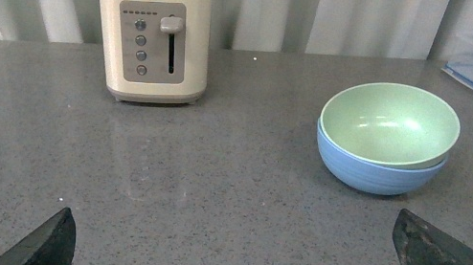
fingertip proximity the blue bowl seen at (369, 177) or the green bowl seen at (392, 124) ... the blue bowl
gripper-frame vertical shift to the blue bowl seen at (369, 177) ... down by 146 mm
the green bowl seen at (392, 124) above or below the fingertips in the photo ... above
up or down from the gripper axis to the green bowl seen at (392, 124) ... down
